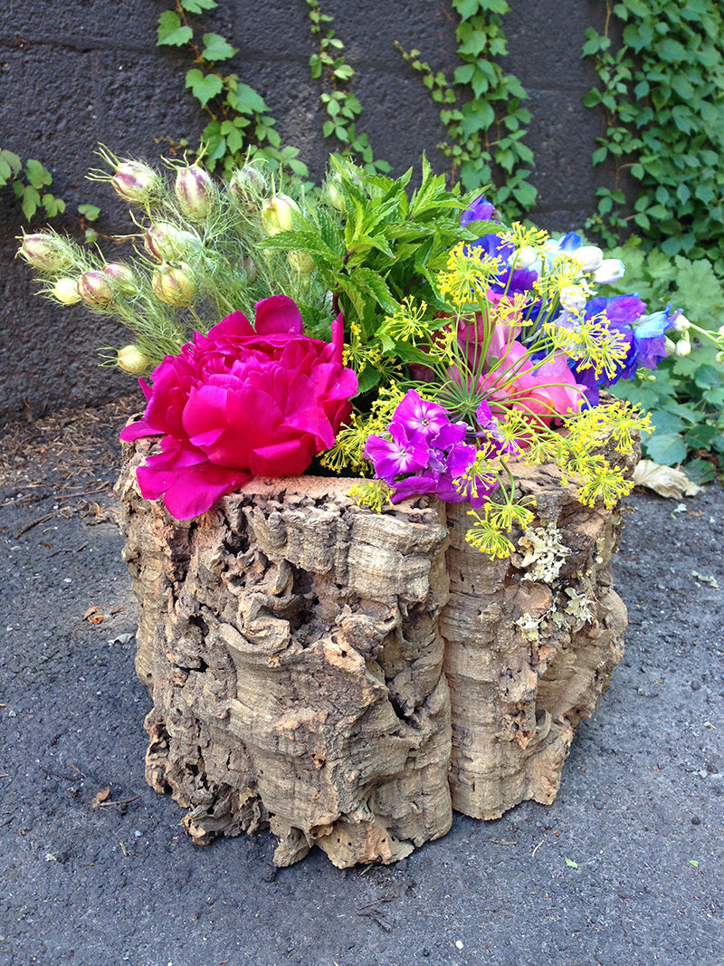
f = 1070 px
<question>Which is closest to the camera between the tree trunk container at (364, 659) and the dried leaf on ground at (664, 480)?</question>
<answer>The tree trunk container.</answer>
<question>What distance is there between the tree trunk container at (364, 659) and the dried leaf on ground at (664, 480)?</question>
<answer>Approx. 527 mm.</answer>
<question>Let's figure out how wide the tree trunk container at (364, 659) is.</question>
<answer>Approx. 244 mm.</answer>
